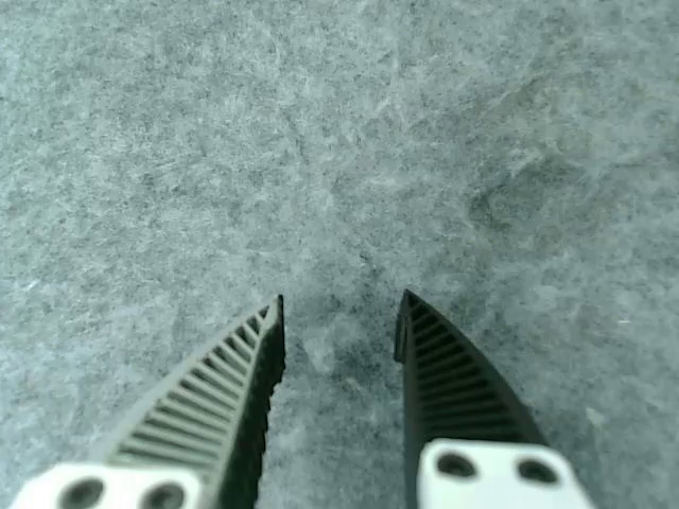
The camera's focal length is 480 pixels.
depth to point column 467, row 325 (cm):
14
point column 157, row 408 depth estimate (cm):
9
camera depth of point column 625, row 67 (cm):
16
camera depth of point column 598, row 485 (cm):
13
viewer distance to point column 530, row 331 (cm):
14
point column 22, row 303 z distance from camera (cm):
15
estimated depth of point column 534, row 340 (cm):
14
